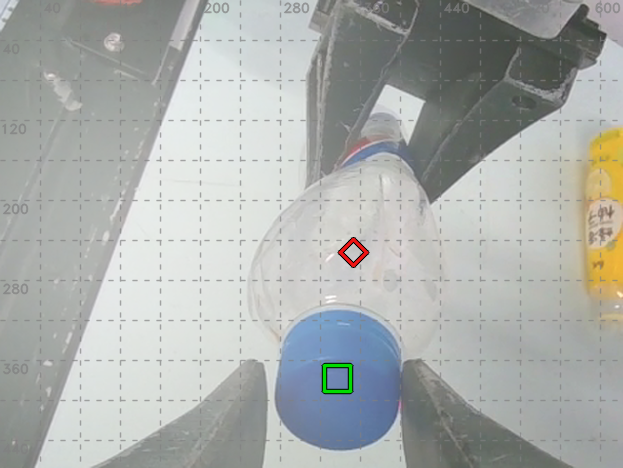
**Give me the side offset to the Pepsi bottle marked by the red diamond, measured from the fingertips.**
Right by 0.6 cm

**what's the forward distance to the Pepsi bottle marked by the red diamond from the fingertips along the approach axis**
Roughly 3.5 cm

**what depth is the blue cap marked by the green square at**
Roughly 13.0 cm

